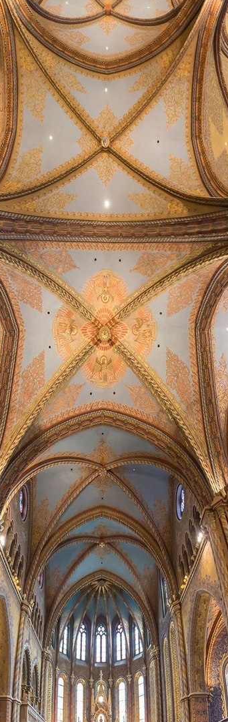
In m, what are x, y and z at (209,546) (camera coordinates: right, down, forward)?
(2.45, 4.70, 18.53)

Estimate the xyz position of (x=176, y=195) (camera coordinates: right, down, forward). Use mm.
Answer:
(1502, -3985, 16659)

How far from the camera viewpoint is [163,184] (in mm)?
16905

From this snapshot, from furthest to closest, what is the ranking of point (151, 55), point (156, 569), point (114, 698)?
point (114, 698) > point (156, 569) > point (151, 55)

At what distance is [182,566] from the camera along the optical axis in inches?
880

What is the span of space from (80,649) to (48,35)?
29434 mm

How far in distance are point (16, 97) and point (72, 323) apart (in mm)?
5736

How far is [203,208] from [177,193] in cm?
125

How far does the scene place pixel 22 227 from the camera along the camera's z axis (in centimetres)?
1544

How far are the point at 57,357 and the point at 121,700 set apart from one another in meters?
22.9

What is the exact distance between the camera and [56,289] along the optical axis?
17.4m

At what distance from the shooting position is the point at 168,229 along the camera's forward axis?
52.3 feet

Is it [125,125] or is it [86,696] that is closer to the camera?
[125,125]

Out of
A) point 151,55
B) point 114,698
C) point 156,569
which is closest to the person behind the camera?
point 151,55

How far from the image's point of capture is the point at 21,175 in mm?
16814

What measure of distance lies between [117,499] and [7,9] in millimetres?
16268

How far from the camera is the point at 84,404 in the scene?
19.3 m

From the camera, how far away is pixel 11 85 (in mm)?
15984

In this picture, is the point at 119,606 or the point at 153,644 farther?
the point at 119,606

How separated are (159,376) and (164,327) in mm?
1300

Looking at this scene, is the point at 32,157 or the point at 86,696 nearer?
the point at 32,157

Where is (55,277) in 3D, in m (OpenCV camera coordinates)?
(-1.46, -2.08, 17.20)

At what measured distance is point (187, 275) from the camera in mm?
16878
